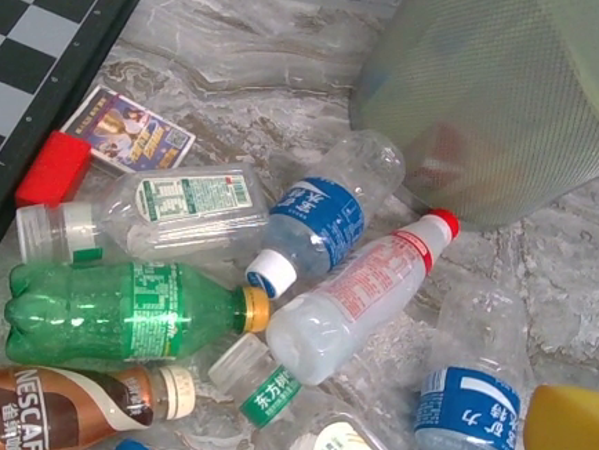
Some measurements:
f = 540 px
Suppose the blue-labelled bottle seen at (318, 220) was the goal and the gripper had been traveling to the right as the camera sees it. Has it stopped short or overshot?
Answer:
Stopped short.
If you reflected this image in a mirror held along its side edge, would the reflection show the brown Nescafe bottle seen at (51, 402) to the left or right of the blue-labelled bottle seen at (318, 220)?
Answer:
Right.
